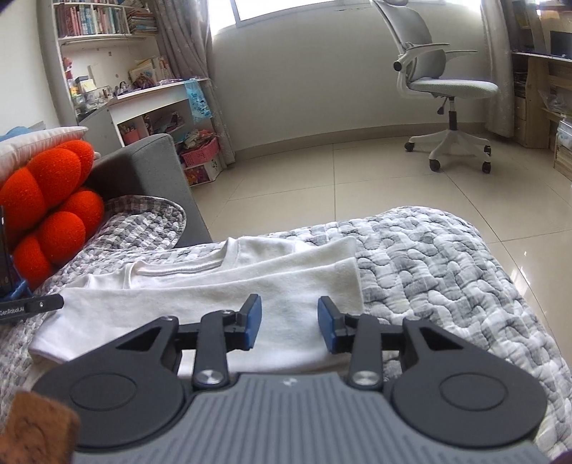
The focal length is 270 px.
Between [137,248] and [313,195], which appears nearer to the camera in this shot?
[137,248]

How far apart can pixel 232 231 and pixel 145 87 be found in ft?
4.105

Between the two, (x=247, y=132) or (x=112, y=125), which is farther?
(x=247, y=132)

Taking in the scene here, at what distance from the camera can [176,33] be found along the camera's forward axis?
132.8 cm

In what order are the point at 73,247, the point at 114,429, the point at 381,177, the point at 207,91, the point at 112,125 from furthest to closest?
the point at 207,91, the point at 381,177, the point at 112,125, the point at 73,247, the point at 114,429

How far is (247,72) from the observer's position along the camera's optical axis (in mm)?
1632

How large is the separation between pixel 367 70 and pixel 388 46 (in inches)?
10.06

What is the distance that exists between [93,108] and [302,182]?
121.3 centimetres

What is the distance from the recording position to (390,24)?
0.945 metres

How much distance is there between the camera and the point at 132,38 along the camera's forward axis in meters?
1.196

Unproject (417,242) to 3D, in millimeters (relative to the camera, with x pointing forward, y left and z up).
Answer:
(220, -117, -6)

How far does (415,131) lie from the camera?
1689 mm

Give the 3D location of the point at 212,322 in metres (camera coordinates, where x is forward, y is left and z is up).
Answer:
(0.087, 0.026, -0.030)

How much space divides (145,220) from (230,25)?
174.8 centimetres

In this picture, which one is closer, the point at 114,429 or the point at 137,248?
the point at 114,429

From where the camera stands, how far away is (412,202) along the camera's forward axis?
1000mm

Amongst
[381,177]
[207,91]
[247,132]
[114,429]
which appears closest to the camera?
[114,429]

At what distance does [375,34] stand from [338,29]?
0.253 meters

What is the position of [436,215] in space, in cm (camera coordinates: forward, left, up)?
(26.7, -16.9, 2.4)

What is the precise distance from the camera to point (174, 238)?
0.533m

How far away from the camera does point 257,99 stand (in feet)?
5.722

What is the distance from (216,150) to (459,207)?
5.244 ft

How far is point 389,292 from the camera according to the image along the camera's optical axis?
18.5cm
